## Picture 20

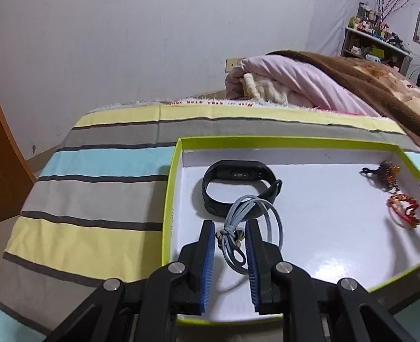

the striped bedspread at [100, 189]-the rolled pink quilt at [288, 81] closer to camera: striped bedspread
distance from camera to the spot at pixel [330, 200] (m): 0.178
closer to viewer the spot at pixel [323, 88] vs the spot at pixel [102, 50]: spot at pixel [323, 88]
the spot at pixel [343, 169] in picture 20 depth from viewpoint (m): 0.209
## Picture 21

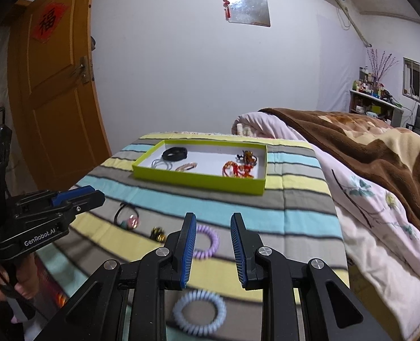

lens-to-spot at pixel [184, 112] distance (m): 1.373
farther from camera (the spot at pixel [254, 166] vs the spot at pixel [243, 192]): spot at pixel [254, 166]
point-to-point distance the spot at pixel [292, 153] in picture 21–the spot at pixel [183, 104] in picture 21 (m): 1.134
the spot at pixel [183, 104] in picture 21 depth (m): 1.338
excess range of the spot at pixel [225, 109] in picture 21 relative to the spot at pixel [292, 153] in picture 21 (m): 1.012
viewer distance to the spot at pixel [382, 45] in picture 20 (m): 1.384
